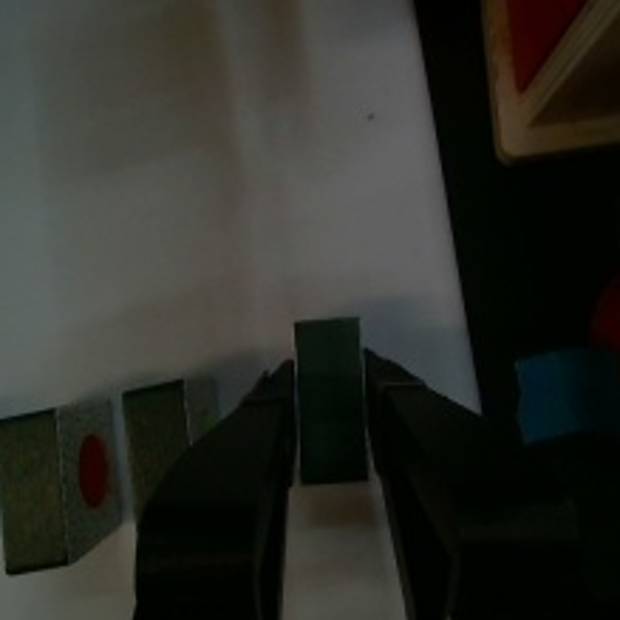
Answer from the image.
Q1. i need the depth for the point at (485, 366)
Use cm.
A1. Roughly 16.3 cm from the viewpoint.

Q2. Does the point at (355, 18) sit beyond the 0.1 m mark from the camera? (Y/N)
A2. Y

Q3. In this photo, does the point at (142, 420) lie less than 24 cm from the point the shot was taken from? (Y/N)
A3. Y

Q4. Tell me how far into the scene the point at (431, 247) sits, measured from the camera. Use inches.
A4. Approximately 6.6 in.

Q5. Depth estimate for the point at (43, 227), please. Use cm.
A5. It's about 17.4 cm away.

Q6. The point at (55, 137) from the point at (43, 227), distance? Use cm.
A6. Around 2.8 cm, point to point.

